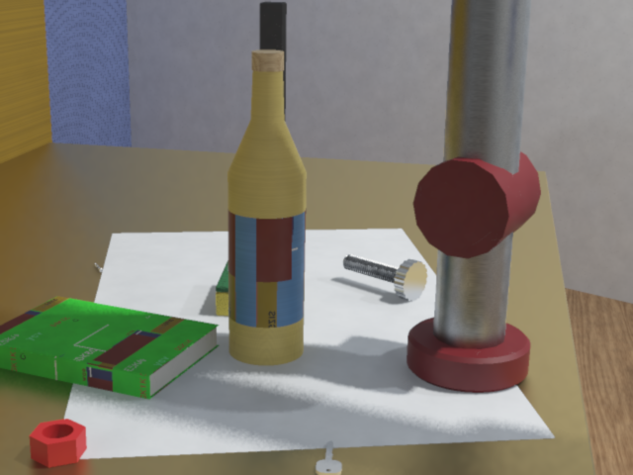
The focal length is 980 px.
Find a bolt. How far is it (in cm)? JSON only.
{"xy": [402, 277], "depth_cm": 112.9}
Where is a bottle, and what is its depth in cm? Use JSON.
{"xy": [266, 228], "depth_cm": 92.6}
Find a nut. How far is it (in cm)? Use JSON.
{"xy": [57, 442], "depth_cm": 77.0}
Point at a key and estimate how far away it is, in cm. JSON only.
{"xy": [328, 463], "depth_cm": 78.2}
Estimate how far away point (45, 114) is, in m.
1.971
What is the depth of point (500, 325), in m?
0.933
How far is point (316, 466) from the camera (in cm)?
77.7
